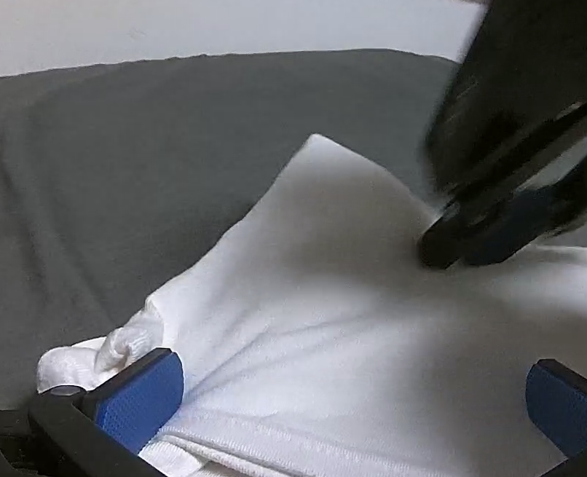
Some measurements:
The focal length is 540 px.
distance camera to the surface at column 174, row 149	0.37 m.
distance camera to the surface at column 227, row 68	0.57 m.
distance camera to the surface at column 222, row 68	0.56 m.
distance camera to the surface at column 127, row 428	0.11 m.
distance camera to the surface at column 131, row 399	0.12 m.
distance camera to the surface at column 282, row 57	0.65 m.
